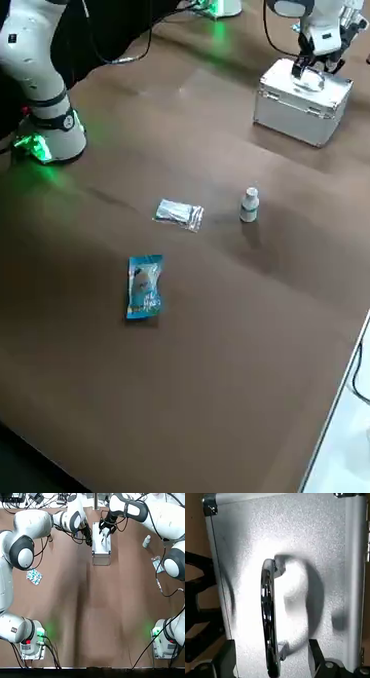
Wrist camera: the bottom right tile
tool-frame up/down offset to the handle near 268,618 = 1 inch up
